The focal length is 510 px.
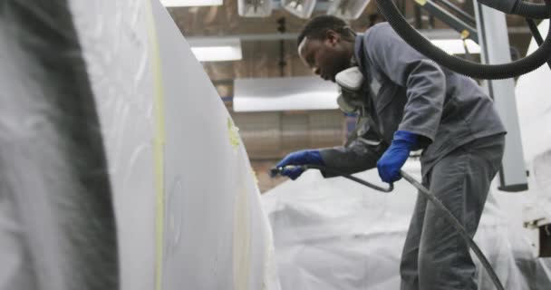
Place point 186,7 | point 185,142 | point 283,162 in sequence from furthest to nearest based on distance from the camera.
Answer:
point 186,7 → point 283,162 → point 185,142

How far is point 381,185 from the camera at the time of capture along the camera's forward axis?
221 centimetres

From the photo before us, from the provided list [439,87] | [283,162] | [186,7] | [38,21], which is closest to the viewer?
[38,21]

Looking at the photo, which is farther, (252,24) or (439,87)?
(252,24)

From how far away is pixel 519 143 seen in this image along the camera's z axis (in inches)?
63.4

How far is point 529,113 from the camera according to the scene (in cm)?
196

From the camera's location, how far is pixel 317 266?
75.3 inches

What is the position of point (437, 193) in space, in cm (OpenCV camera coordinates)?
(38, 11, 120)

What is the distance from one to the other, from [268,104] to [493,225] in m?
2.41

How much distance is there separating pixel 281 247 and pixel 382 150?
0.61 meters

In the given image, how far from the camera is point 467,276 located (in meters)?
1.12

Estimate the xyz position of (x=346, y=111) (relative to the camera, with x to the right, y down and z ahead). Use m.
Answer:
(0.23, -0.11, 1.62)

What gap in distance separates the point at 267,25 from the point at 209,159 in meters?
3.62

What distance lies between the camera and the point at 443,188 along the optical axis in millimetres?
1188

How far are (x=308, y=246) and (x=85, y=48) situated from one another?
1.69m

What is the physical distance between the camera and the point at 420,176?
2.14m

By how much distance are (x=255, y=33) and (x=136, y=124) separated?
3898 mm

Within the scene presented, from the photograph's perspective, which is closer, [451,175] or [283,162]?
[451,175]

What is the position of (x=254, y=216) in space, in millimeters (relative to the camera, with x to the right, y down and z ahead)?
(-49, 165, 1177)

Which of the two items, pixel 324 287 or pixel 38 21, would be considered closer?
pixel 38 21

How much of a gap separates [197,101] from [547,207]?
132cm

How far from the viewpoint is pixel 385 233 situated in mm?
1941

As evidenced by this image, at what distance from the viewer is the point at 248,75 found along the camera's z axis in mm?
4781
